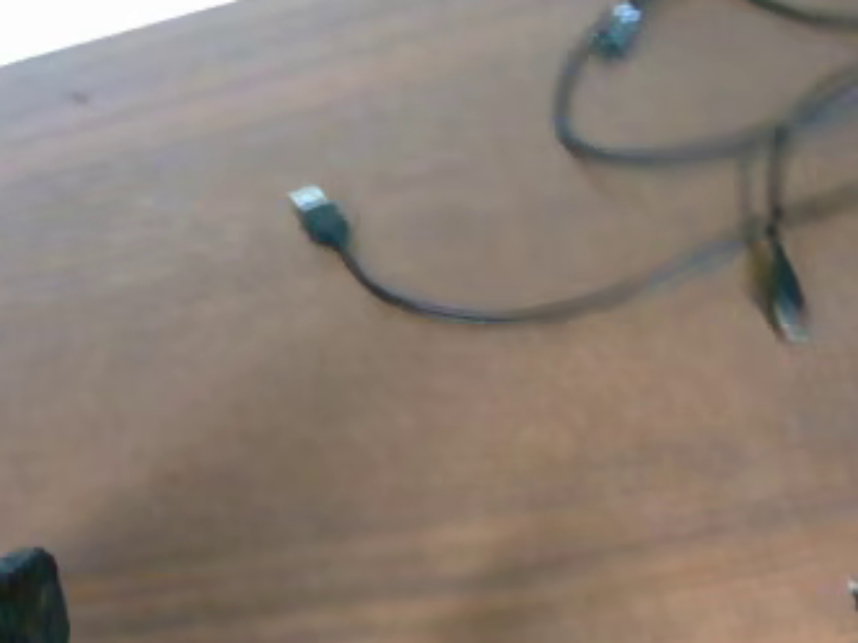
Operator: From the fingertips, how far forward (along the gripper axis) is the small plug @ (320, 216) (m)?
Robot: ~0.246 m
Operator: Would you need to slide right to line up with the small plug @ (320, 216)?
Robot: no
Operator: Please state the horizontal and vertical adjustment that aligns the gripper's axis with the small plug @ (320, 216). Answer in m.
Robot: 0.064 m to the left, 0.041 m down
